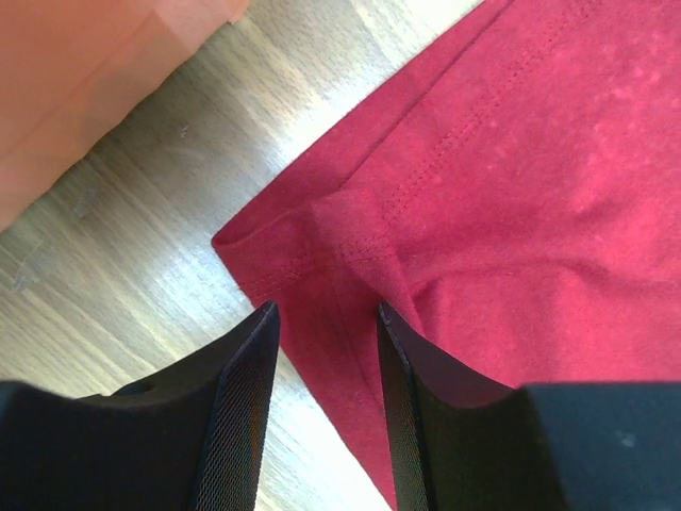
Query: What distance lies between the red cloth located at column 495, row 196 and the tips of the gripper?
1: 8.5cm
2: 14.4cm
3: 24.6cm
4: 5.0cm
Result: 1: 8.5cm
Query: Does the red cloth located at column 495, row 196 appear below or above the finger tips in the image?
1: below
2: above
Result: 2: above
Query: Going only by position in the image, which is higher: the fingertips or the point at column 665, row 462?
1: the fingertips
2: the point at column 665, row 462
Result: 1: the fingertips
